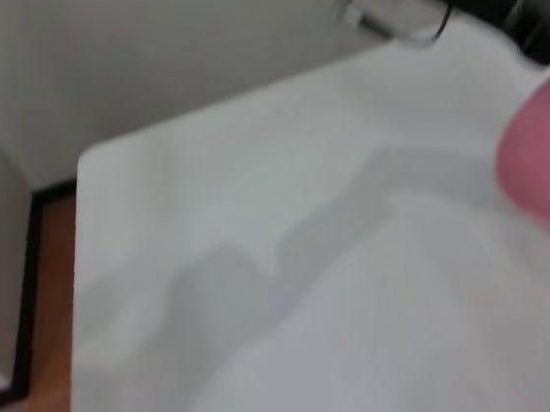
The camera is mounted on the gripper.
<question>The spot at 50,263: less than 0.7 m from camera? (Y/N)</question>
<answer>N</answer>
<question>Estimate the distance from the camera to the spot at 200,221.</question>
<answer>I'd estimate 0.612 m.</answer>
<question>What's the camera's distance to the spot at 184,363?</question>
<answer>Depth: 0.485 m.</answer>
